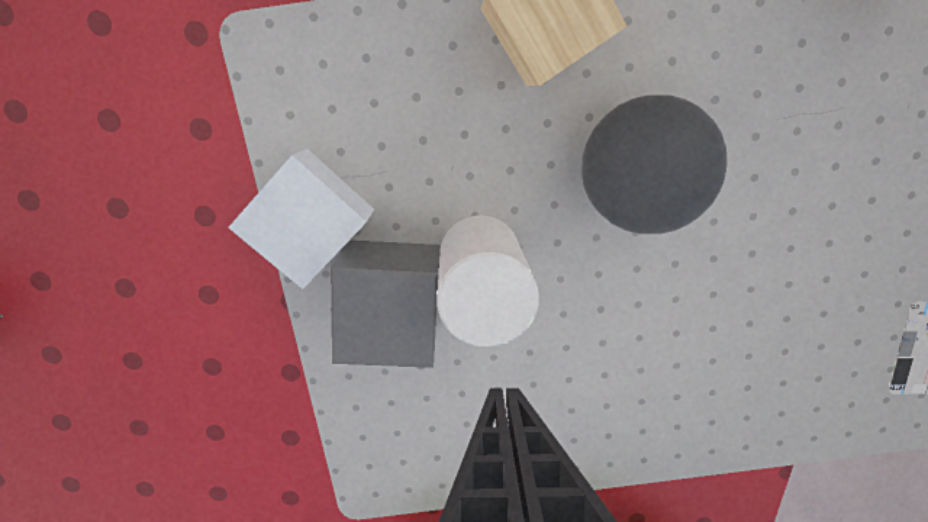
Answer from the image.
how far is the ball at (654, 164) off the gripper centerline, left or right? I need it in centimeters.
right: 5.9

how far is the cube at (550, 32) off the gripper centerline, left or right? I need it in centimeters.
right: 2.1

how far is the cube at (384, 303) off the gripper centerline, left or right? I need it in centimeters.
left: 4.3

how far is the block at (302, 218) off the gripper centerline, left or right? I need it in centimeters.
left: 8.0

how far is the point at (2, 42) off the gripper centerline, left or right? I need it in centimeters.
left: 20.7

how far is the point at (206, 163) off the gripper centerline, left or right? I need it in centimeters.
left: 12.8

